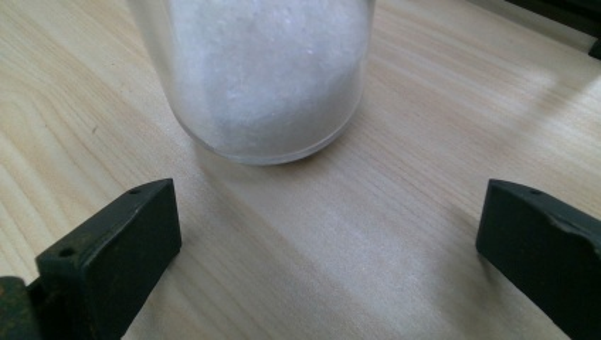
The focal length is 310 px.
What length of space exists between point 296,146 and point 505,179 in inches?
3.44

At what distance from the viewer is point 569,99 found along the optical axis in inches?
5.74

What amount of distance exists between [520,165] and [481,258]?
1.87 inches

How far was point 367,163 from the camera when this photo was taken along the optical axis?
0.425 feet

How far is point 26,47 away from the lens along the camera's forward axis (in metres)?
0.16

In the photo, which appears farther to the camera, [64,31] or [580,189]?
[64,31]

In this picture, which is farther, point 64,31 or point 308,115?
point 64,31

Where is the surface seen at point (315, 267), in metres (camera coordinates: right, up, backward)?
(0.005, -0.035, -0.110)

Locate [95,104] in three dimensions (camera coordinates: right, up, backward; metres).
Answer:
(-0.096, 0.031, -0.144)

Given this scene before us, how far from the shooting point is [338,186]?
12.5 cm

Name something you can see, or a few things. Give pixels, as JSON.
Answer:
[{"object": "white jar", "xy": [261, 78]}]

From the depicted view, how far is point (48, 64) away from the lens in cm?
15.6

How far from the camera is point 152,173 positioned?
0.418 feet

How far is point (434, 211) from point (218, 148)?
3.39 inches

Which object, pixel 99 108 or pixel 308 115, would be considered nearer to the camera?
pixel 308 115

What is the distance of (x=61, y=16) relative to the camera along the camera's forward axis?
174mm

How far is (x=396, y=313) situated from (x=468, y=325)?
0.078ft

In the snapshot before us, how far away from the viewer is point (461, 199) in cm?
12.2
